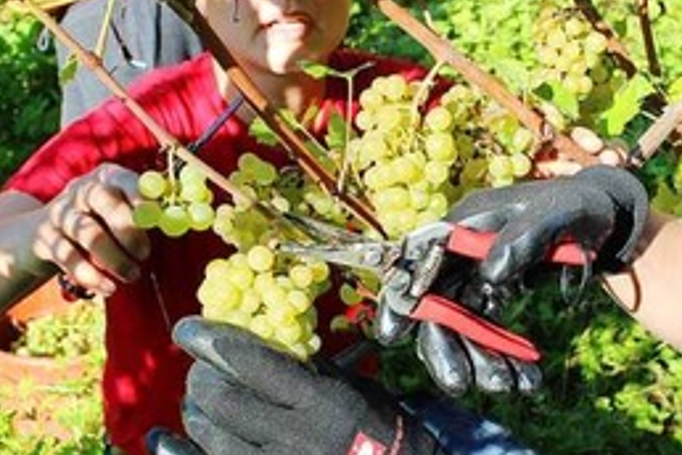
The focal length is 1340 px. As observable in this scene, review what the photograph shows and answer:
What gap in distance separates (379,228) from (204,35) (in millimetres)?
323

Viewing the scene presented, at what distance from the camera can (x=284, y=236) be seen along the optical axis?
4.72 feet

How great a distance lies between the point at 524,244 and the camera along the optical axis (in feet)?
4.44

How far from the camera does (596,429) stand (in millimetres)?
3233

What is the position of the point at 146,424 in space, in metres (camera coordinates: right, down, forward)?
(-0.32, 0.33, 2.31)

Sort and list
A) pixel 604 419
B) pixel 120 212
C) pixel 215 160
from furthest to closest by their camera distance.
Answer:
1. pixel 604 419
2. pixel 215 160
3. pixel 120 212

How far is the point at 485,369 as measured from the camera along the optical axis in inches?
54.5

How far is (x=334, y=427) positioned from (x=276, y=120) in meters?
0.37

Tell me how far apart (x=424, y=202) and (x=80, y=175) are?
695 millimetres

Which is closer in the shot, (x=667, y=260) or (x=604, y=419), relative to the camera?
(x=667, y=260)

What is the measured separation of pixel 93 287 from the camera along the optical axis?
173cm

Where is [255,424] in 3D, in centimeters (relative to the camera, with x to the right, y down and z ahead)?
(-8, 18, 125)

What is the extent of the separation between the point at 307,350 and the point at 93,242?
0.41 metres

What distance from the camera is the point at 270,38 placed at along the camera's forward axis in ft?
6.72

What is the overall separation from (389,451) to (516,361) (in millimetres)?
217

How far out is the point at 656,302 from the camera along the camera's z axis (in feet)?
5.85

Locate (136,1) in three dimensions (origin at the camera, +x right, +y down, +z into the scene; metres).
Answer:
(-0.46, -0.51, 3.08)

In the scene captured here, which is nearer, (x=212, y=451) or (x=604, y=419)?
(x=212, y=451)

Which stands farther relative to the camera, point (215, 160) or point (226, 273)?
point (215, 160)

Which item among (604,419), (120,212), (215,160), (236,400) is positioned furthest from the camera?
(604,419)

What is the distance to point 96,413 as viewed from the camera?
3.37 metres

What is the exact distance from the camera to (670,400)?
11.1 feet

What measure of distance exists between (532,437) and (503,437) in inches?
28.2
